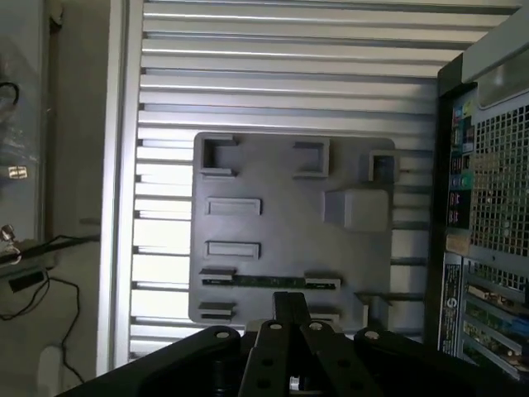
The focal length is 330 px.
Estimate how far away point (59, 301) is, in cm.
123.7
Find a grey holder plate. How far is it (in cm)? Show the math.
Location: (293, 208)
Endpoints: (192, 228), (391, 235)
Apparent span = sqrt((391 - 192)**2 + (235 - 228)**2) = 199 px
Real span ~ 21.6 cm
Distance = focal length * real span / apparent span = 330 * 21.6 / 199 = 35.8 cm
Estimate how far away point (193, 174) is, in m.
0.36
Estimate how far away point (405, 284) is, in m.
0.36
